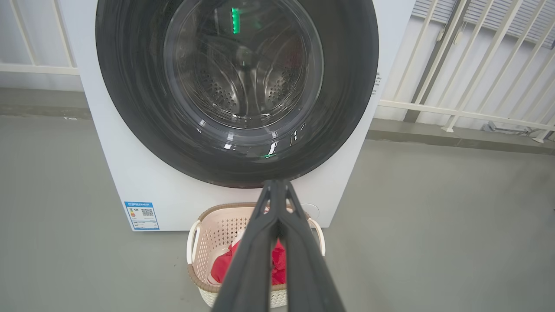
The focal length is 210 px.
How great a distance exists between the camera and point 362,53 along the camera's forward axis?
37.4 cm

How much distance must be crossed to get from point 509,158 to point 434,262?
1488mm

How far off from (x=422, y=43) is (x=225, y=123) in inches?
55.05

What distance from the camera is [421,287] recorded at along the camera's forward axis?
619mm

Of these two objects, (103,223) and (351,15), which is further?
(103,223)

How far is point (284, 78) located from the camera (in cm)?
44.2

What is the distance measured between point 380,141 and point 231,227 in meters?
1.258

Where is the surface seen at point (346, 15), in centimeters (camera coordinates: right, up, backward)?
(11.3, 25.2, -34.4)

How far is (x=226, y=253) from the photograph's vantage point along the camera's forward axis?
54.5 cm

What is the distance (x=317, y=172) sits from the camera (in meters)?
0.524

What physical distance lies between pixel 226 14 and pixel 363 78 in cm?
27.2

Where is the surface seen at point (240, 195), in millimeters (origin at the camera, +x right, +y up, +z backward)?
(-101, -78, -561)

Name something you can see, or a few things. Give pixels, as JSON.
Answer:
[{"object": "basket", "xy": [212, 229]}]

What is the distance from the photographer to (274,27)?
38.0cm

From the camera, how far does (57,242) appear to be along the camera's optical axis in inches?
18.80

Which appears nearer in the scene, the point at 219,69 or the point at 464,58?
the point at 219,69

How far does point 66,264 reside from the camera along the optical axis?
443mm

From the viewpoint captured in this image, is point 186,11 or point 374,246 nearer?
point 186,11
